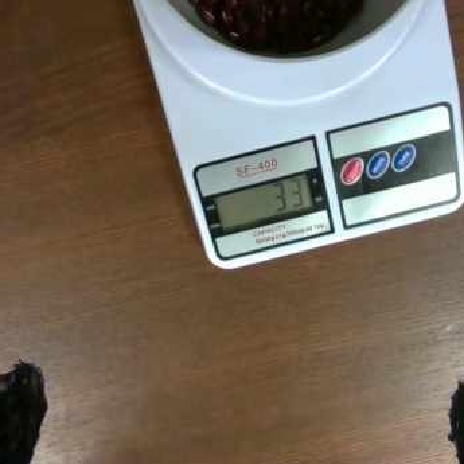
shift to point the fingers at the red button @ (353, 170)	right by 5.3 centimetres, then up by 0.3 centimetres
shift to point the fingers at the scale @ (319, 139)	right by 3.4 centimetres, then up by 1.9 centimetres
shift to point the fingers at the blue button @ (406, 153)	right by 8.2 centimetres, then up by 1.1 centimetres
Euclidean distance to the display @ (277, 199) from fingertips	15.8 centimetres
